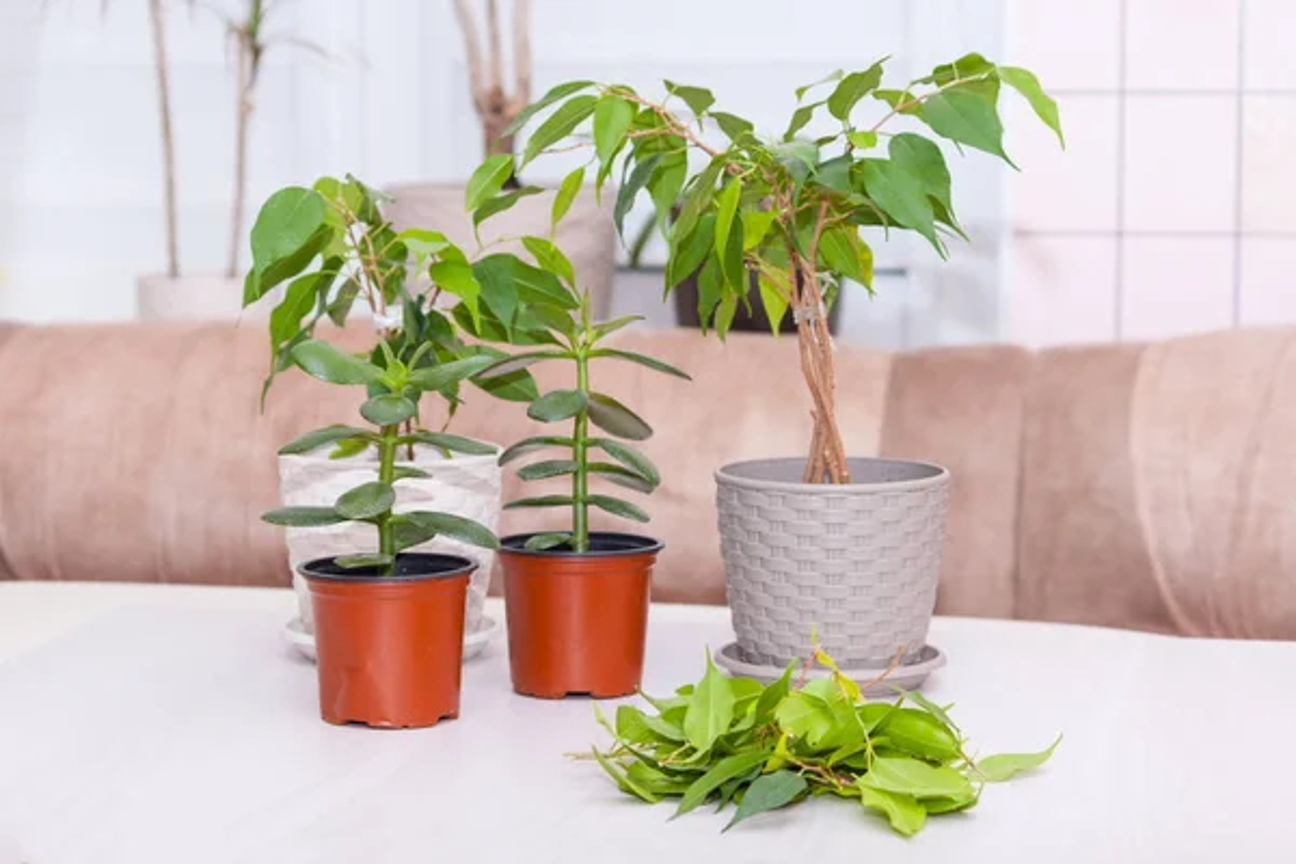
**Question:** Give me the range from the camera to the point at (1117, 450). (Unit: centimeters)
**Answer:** Around 245.8 cm.

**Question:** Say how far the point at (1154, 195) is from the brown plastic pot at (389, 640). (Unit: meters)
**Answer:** ~1.640 m

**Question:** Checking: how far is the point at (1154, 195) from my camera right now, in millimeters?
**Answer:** Depth: 3033 mm.

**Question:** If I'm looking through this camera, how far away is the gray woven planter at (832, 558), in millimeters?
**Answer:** That's 1659 mm.

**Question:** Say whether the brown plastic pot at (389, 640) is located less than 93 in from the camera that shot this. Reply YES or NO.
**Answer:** YES

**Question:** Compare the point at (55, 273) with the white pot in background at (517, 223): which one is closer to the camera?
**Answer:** The white pot in background at (517, 223), by the look of it.

